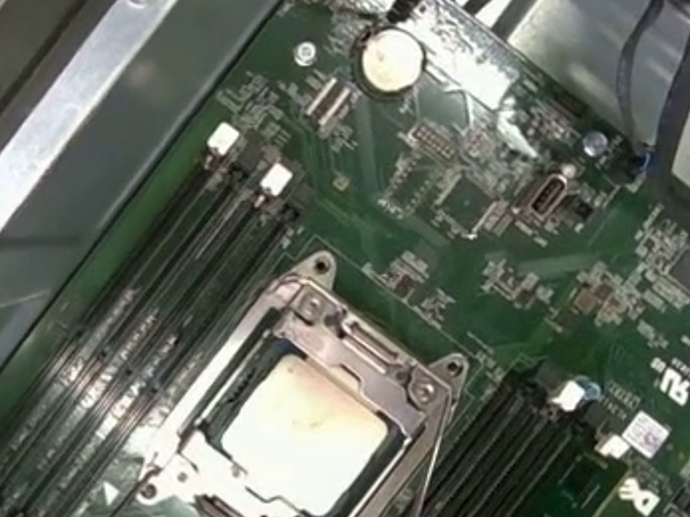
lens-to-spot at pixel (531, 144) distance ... 274 millimeters
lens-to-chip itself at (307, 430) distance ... 259 millimeters
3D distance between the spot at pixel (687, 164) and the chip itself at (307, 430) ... 166 millimeters
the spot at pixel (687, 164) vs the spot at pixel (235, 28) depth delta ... 64 millimeters
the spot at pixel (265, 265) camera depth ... 263 millimeters
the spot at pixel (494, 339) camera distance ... 275 millimeters
